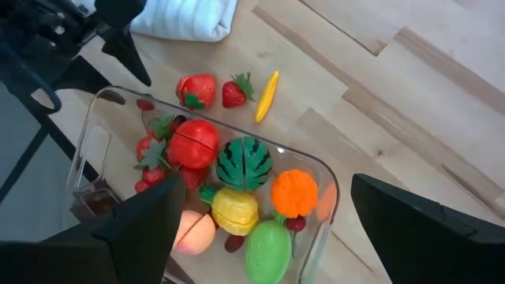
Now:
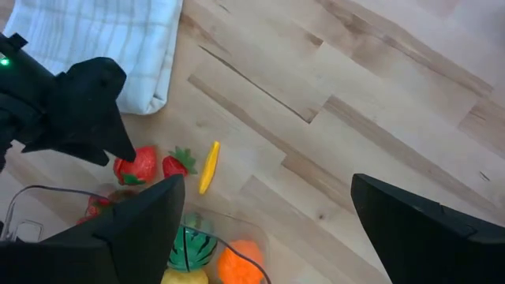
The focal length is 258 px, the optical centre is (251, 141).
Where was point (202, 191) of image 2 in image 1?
[258, 119]
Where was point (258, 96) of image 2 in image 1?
[323, 27]
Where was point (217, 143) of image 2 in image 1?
[277, 72]
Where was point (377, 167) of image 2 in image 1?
[447, 104]
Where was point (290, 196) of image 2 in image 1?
[348, 129]
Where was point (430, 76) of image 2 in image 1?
out of view
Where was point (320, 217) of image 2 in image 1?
[379, 153]
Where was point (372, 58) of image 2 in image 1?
out of view
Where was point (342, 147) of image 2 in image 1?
[410, 81]
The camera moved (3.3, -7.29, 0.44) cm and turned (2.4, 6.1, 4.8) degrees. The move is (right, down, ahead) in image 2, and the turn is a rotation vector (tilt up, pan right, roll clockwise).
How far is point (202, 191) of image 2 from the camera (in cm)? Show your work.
Same point in image 1: (258, 119)
Lens distortion: small
Without the rotation = (258, 119) rotated by (-2.4, -6.1, -4.8) degrees = (229, 130)
Parallax in y = 130 − 191 = -61 px
Pixels from centre = 130 − 141 = -11 px
Depth = (focal length × move down − pixels from centre × move ahead) / parallax = (258 × (-7.29) − (-11) × 0.44) / (-61) = (-1880.82 − (-4.84)) / (-61) = -1875.98 / (-61) = 30.8 cm
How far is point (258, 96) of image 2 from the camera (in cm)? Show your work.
Same point in image 1: (323, 27)
Lens distortion: small
Without the rotation = (323, 27) rotated by (-2.4, -6.1, -4.8) degrees = (284, 38)
Parallax in y = 38 − 96 = -58 px
Pixels from centre = 38 − 141 = -103 px
Depth = (focal length × move down − pixels from centre × move ahead) / parallax = (258 × (-7.29) − (-103) × 0.44) / (-58) = (-1880.82 − (-45.32)) / (-58) = -1835.5 / (-58) = 31.6 cm
